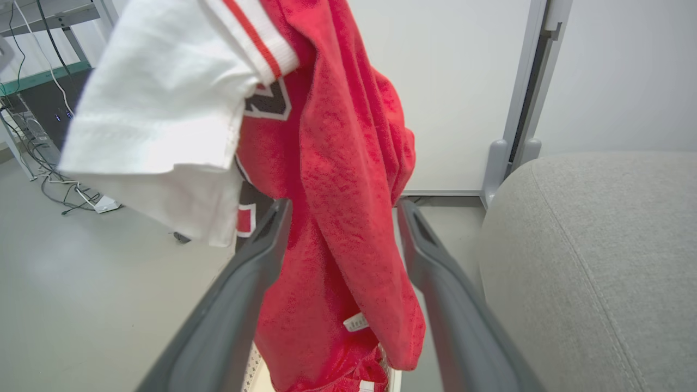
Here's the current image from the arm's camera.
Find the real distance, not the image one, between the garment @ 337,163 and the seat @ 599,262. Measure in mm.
Straight line: 305 mm.

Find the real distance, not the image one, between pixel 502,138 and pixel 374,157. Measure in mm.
Straight line: 692 mm.

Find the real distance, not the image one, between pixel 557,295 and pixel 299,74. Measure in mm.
Straight line: 326 mm.

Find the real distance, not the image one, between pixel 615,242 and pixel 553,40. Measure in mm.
Straight line: 484 mm.

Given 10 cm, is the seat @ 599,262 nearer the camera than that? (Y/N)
N

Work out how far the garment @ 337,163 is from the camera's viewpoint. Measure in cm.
10 cm from the camera.

